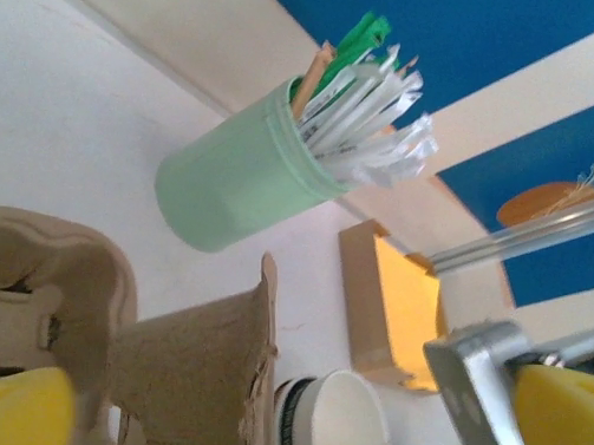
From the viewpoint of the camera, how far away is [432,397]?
28.85 inches

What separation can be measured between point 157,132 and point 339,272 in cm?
31.3

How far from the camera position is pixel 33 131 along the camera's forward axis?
0.339 m

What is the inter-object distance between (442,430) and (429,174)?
395mm

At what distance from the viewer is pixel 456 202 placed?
801mm

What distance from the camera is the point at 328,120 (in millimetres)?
393

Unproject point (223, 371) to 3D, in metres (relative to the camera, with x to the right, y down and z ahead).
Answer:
(-0.018, 0.036, 0.111)

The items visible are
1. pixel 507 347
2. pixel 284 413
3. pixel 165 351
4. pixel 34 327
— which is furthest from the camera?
pixel 284 413

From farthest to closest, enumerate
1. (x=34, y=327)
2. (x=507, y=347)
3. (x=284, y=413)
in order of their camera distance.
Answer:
1. (x=284, y=413)
2. (x=34, y=327)
3. (x=507, y=347)

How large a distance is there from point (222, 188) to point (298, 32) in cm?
22.8

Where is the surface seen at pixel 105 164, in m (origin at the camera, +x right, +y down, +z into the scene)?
(-0.160, -0.048, 0.382)

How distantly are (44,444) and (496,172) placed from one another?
2.477 feet

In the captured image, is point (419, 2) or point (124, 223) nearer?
point (124, 223)

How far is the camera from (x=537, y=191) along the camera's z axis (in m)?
0.786

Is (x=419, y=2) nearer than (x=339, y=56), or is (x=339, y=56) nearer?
(x=339, y=56)

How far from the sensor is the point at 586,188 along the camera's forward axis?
782mm

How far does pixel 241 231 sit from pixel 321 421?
7.17 inches

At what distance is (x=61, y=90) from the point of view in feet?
1.223

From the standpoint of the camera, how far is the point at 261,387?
101 mm

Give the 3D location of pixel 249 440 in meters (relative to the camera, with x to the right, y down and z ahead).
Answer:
(-0.010, 0.046, 0.097)

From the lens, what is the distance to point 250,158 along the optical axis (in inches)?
14.13

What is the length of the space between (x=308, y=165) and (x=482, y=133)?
0.411m
